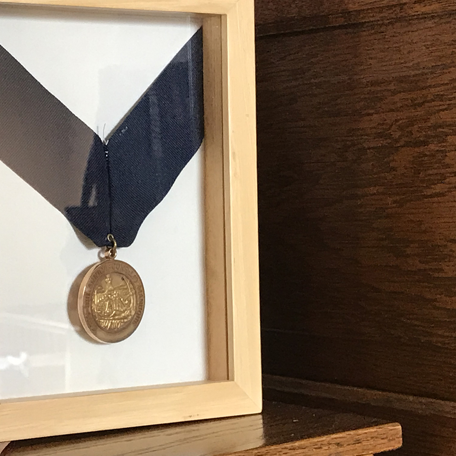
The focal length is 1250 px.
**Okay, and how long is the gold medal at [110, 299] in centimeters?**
4.9

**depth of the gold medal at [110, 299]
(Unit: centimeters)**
58.1

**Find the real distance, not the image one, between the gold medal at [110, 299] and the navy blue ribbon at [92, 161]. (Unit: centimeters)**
6.5

